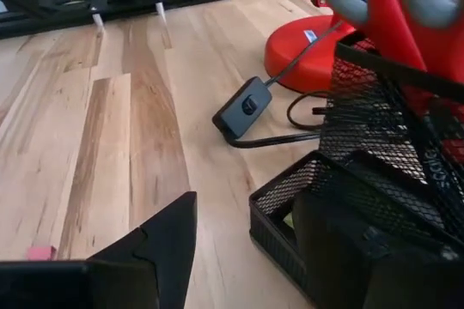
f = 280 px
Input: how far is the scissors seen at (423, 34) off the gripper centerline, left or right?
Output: 2 in to the right
